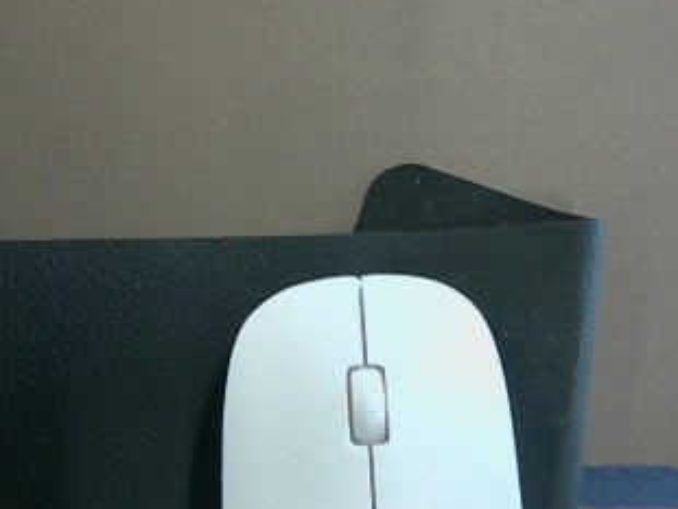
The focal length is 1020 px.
Depth estimate for the spot at (75, 383), please. Answer in centimeters.
Roughly 21.6 cm from the viewpoint.
Measure the straight-line distance from the mouse located at (370, 496) to the mat located at (47, 488). Answer in centimeters.
Best guess: 6.6 cm.
Distance of the mat located at (47, 488) from the lens? Answer in centimeters.
It's 21.3 cm away.
